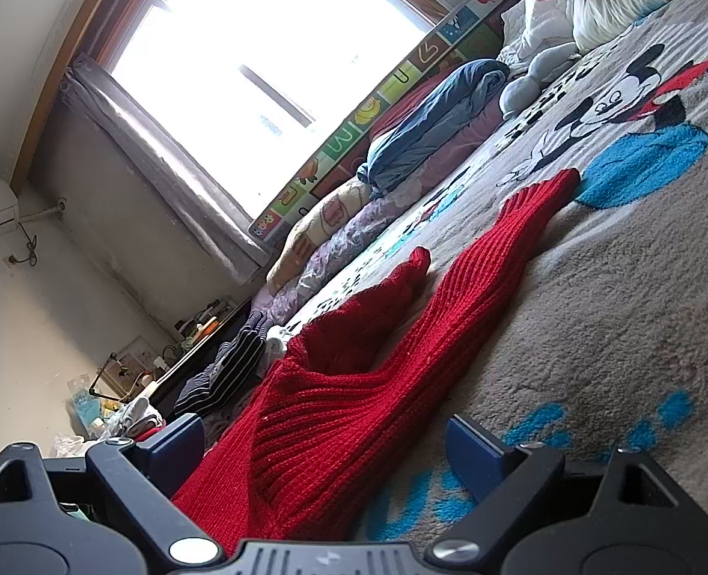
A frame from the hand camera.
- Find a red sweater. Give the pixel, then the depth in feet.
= [330, 415], 0.7 feet
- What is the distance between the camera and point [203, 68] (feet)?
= 6.2
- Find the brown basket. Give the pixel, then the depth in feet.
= no brown basket in view
